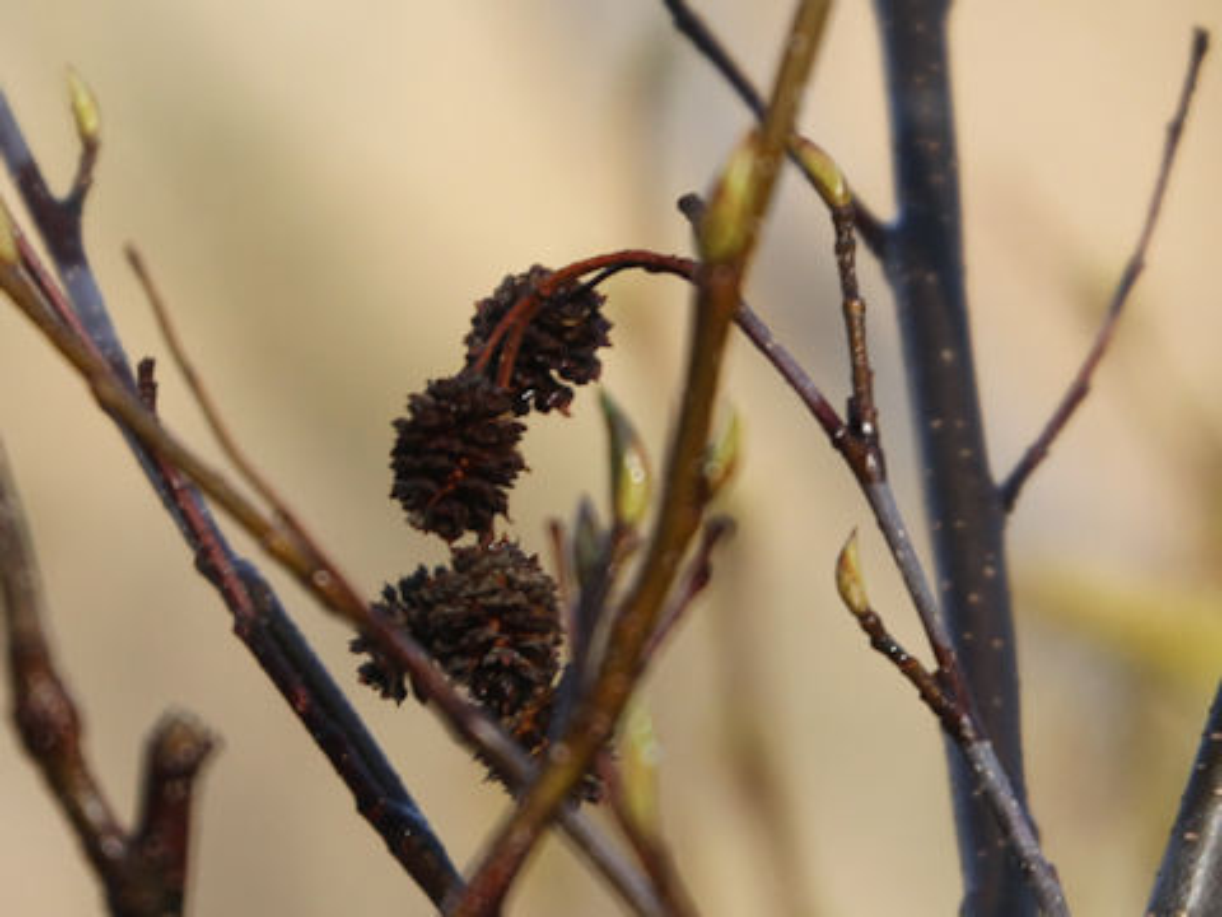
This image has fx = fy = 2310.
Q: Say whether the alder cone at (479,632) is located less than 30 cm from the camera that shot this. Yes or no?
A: yes
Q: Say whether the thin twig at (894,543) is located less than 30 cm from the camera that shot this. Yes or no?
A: yes
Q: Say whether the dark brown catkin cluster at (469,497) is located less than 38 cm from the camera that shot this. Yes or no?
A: yes
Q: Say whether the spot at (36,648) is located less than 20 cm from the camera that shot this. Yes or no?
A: yes
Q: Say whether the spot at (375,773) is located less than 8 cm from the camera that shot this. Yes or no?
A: no
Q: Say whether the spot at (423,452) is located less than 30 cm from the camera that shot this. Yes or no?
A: yes
